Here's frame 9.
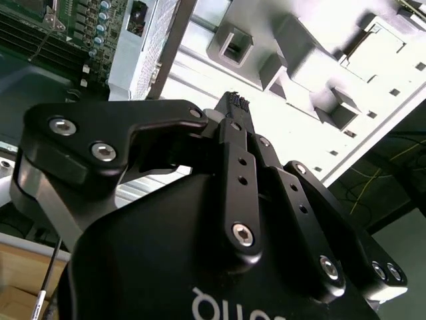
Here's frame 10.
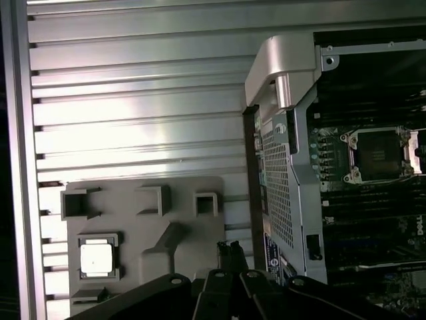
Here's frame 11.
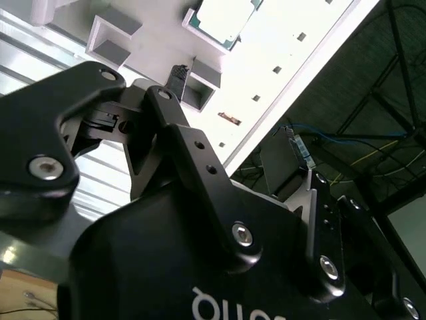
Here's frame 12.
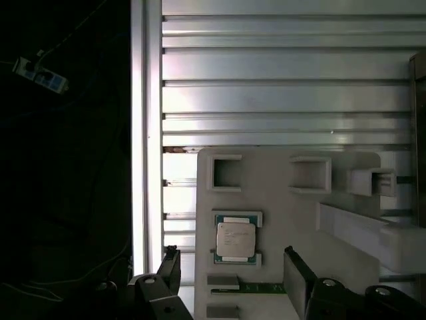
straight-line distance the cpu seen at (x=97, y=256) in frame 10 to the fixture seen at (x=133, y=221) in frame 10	6 cm
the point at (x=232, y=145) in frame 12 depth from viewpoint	32 cm
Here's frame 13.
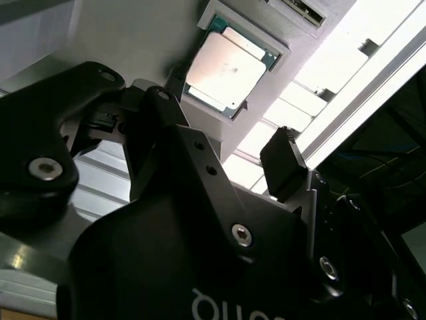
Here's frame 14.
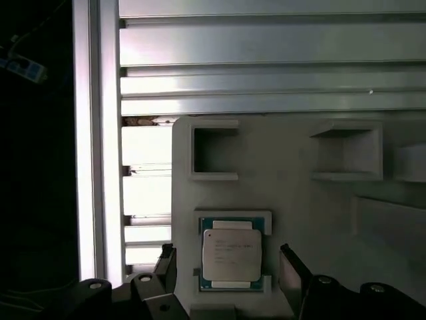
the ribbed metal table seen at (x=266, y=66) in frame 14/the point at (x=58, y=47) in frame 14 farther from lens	the point at (x=58, y=47) in frame 14
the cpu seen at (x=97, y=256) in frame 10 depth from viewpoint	35 cm
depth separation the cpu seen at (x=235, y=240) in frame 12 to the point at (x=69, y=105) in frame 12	83 cm
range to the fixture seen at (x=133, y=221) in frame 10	36 cm
